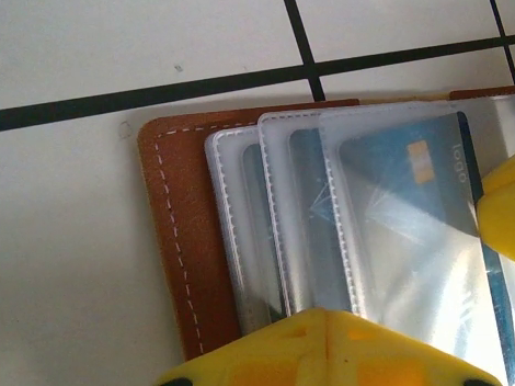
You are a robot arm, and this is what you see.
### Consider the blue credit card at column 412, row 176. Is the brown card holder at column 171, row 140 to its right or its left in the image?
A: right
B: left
B

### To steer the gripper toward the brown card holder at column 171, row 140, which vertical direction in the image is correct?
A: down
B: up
B

